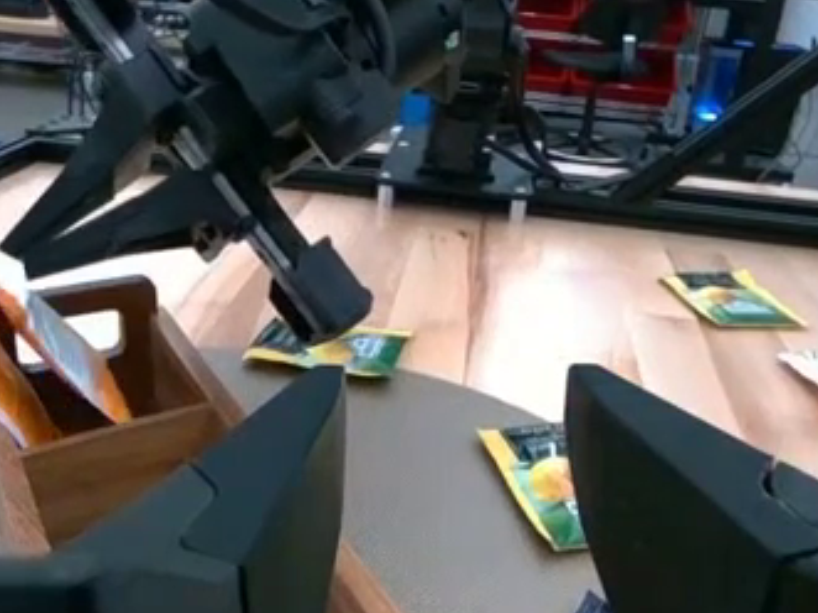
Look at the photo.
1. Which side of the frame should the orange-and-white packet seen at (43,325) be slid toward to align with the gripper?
right
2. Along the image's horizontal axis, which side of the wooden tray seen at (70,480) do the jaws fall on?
right
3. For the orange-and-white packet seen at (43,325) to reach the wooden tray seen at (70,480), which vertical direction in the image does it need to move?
down
